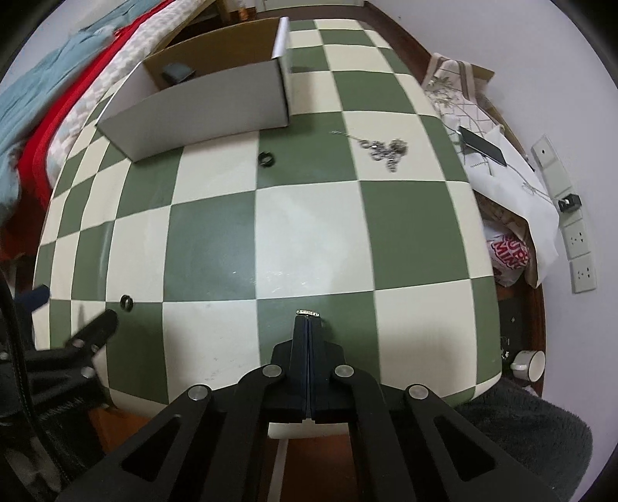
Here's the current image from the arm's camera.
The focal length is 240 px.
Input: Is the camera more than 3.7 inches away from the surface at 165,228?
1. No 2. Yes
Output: 2. Yes
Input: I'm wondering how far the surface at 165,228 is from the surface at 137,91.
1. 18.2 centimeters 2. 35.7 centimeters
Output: 1. 18.2 centimeters
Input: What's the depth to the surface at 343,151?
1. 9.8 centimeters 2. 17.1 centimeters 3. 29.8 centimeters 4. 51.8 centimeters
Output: 2. 17.1 centimeters
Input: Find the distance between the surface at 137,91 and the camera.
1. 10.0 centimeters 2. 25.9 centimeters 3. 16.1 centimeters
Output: 3. 16.1 centimeters
